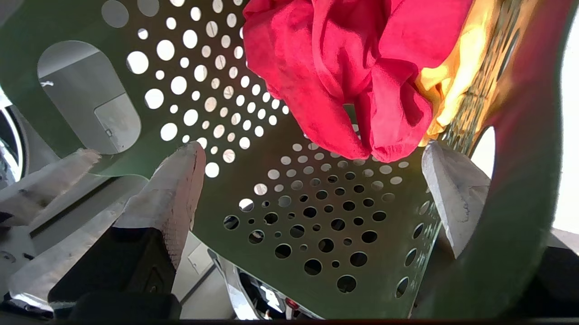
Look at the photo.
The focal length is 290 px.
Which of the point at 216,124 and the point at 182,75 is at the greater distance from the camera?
point at 216,124
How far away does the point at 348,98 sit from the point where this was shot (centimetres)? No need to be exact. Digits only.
25
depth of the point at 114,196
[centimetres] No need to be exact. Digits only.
94
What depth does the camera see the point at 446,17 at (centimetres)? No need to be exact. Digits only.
20
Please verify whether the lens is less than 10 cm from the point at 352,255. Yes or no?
no
